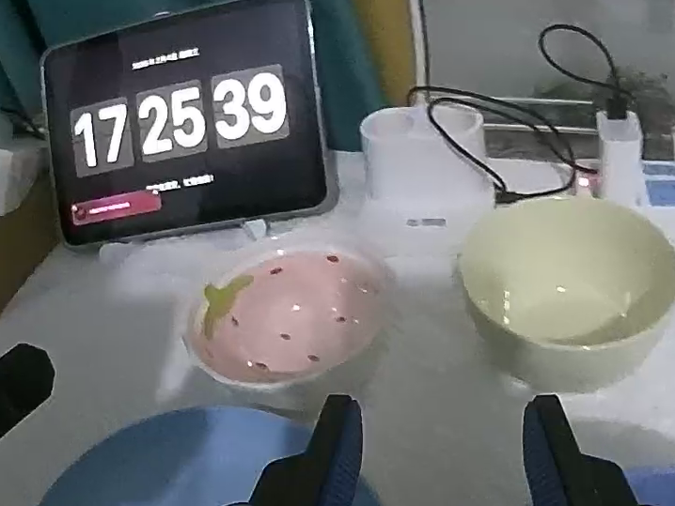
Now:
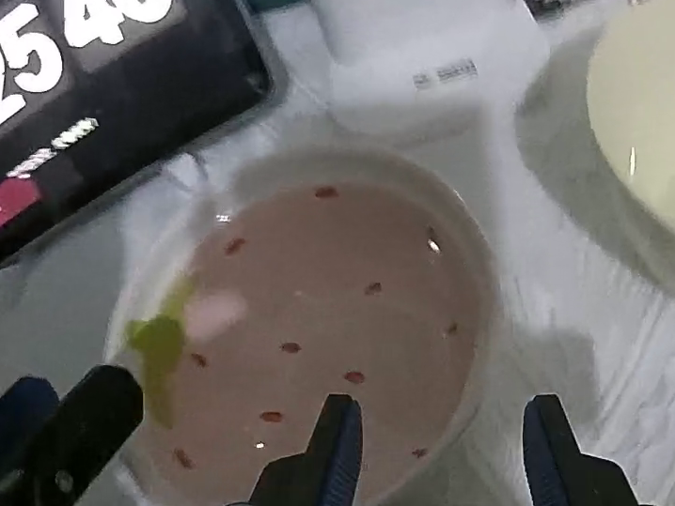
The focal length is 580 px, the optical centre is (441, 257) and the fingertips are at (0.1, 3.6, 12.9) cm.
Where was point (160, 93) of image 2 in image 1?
[258, 177]
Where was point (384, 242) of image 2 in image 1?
[354, 296]
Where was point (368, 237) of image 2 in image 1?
[347, 290]
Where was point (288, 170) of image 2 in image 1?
[316, 242]
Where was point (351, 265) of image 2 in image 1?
[332, 302]
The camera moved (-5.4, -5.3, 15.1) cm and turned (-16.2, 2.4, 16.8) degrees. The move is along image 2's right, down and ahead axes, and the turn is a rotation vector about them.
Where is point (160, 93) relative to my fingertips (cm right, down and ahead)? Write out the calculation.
Same point in image 1: (258, 177)
Lens distortion: too large to triangulate
Depth by eye ≈ 24.7 cm
Right of the camera ≈ -13.5 cm
Down from the camera ≈ -7.9 cm
From the fingertips = (right, down, depth) − fingertips = (-13.5, -7.9, 24.7) − (0.1, 3.6, 12.9) = (-13.6, -11.5, 11.8) cm
Between the fingers? no
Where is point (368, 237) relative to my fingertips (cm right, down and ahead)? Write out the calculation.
Same point in image 1: (347, 290)
Lens distortion: small
With the camera's turn undone = (347, 290) rotated by (16.2, -2.4, -16.8) degrees = (310, 156)
Disparity in y = 156 − 237 = -81 px
Pixels from centre = 156 − 257 = -101 px
Depth = (focal length × move down − pixels from centre × move ahead) ÷ disparity = (580 × (-5.3) − (-101) × 15.1) ÷ (-81) = (-3074 − (-1525.1)) ÷ (-81) = -1548.9 ÷ (-81) = 19.1 cm
Right of the camera = (x − centre x) × depth ÷ focal length = (368 − 441) × 19.1 ÷ 580 = -2.4 cm
Down from the camera = (y − centre y) × depth ÷ focal length = (237 − 257) × 19.1 ÷ 580 = -0.7 cm
From the fingertips = (right, down, depth) − fingertips = (-2.4, -0.7, 19.1) − (0.1, 3.6, 12.9) = (-2.5, -4.3, 6.2) cm
Between the fingers? no
